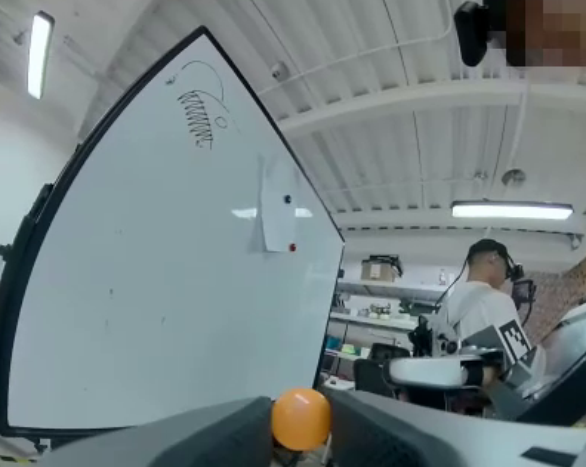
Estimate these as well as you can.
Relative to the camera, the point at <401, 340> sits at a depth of 2.59 meters.
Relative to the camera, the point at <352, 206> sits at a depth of 3.26 meters.
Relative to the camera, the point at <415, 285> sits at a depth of 2.40 meters.
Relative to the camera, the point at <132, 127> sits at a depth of 0.37 meters.
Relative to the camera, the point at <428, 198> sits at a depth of 2.60 meters.
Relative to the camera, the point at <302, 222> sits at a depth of 0.91 meters.
